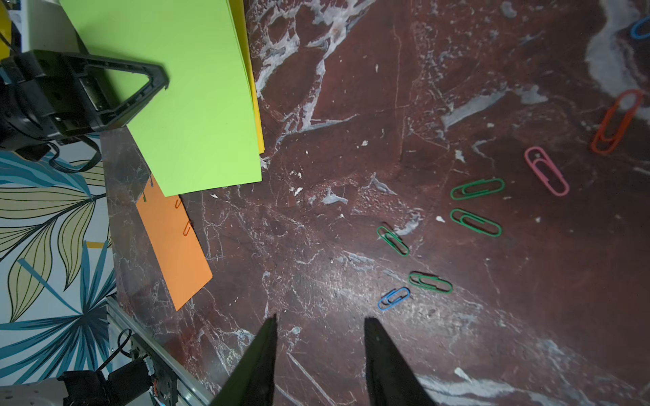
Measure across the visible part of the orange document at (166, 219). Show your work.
Actual span ≈ 20.7 cm
Endpoints: (150, 177), (194, 294)
Apparent span = √((194 − 150)² + (294 − 177)²) = 125 px
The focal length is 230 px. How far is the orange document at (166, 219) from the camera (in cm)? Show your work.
Depth = focal length × actual span ÷ apparent span = 230 × 20.7 ÷ 125 = 38.1 cm
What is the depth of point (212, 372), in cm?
35.5
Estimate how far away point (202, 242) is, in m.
0.33
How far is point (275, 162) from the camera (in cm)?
23.7
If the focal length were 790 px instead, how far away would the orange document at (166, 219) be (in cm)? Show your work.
Depth = focal length × actual span ÷ apparent span = 790 × 20.7 ÷ 125 = 130.8 cm
